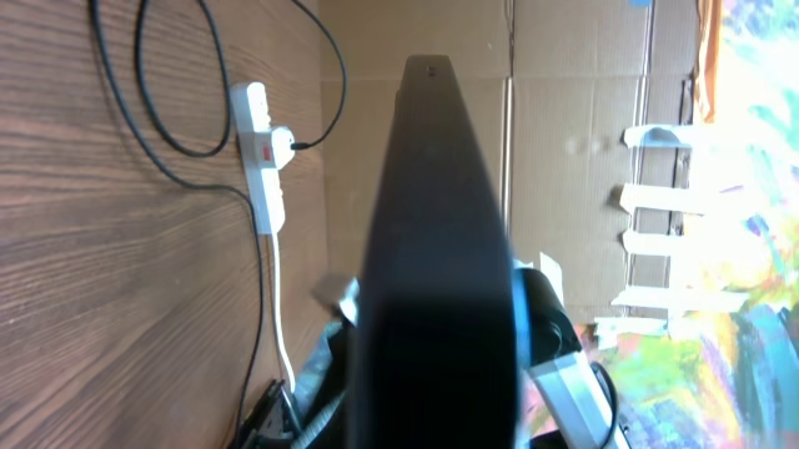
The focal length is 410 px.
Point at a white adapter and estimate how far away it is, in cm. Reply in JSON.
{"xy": [265, 141], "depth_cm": 50.7}
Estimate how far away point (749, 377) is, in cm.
103.2
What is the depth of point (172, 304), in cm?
38.0
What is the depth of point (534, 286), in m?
0.368
